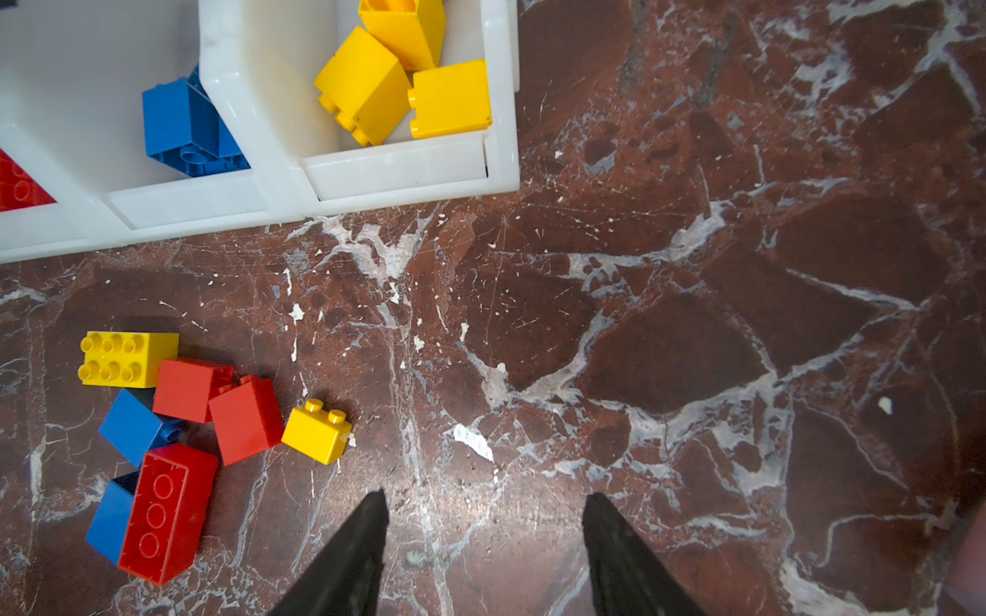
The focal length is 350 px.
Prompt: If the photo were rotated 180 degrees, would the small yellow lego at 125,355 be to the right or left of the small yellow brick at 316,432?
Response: Right

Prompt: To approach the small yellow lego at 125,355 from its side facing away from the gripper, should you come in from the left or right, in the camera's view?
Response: Left

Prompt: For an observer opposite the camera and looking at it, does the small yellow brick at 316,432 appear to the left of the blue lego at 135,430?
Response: Yes

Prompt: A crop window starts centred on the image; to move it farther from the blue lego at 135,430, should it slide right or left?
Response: Right

